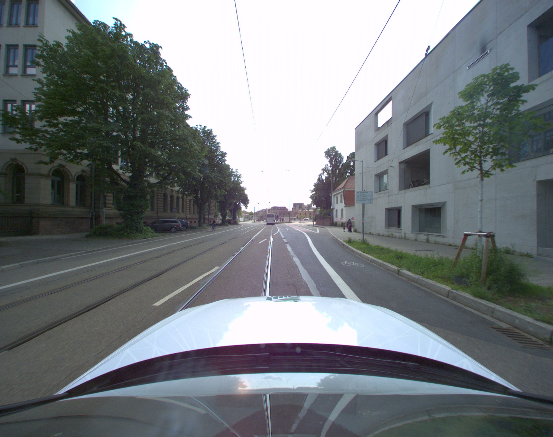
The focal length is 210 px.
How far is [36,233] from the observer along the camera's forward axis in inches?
614

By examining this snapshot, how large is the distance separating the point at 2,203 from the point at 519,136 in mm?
28819

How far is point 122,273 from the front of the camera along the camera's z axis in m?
5.90

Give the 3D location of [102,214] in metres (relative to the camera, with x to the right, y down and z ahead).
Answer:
(-14.45, -0.24, 16.82)

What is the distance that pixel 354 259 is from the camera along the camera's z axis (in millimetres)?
8479

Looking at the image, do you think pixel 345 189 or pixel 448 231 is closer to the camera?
pixel 448 231

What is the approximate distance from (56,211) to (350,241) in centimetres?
2344

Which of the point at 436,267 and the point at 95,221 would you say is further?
the point at 95,221

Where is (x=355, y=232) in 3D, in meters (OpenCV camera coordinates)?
(8.97, 1.84, 24.61)

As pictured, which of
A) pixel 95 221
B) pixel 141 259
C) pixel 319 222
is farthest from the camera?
pixel 319 222

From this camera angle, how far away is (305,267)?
6.56m

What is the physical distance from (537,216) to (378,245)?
6.15 m

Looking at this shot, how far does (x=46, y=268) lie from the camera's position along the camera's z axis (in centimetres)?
673

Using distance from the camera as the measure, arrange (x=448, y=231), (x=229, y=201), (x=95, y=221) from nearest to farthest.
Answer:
1. (x=448, y=231)
2. (x=95, y=221)
3. (x=229, y=201)

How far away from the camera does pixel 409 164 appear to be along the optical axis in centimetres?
1772

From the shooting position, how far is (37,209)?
15834 millimetres

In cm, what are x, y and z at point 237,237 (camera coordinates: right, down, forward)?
(-353, 163, 1721)

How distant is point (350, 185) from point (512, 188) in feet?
114

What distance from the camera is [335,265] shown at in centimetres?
715

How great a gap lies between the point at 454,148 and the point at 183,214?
1625 inches

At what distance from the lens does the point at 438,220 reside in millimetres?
14024

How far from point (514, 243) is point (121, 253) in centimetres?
1764

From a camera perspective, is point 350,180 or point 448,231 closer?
point 448,231
